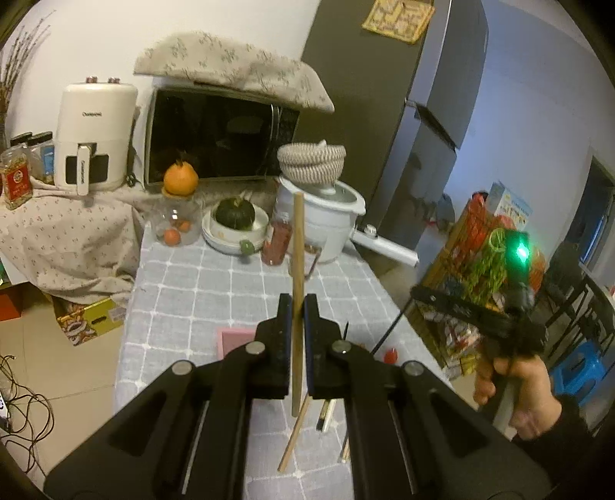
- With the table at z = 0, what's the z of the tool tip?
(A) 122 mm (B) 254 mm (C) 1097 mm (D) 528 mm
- B
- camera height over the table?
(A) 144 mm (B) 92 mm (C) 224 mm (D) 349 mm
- D
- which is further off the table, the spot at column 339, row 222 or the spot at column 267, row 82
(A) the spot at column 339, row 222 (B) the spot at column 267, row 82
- B
